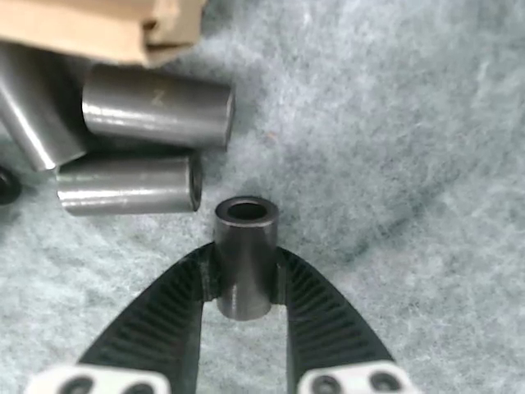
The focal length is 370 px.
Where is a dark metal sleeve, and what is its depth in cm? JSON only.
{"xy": [246, 246], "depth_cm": 10.1}
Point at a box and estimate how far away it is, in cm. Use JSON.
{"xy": [98, 34], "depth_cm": 5.6}
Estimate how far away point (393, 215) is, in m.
0.116
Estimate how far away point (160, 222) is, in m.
0.117
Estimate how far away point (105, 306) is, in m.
0.128
